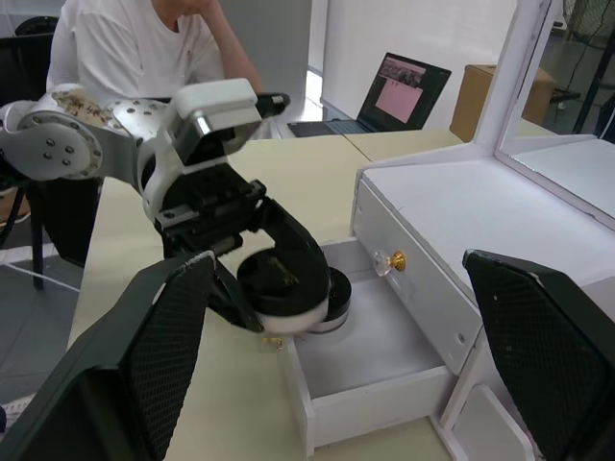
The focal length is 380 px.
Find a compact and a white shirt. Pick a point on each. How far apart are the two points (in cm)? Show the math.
Compact: at (284, 282), depth ~ 21.5 cm
White shirt: at (113, 47), depth ~ 85.0 cm
Offset across the image ~ 61.3 cm
Depth offset = 85.0 - 21.5 = 63.5 cm
Total distance = sqrt(offset across the image**2 + depth offset**2) = sqrt(61.3**2 + 63.5**2) = 88.3 cm
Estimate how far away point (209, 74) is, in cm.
92.4
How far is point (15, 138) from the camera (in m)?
0.24
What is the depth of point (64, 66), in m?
0.88
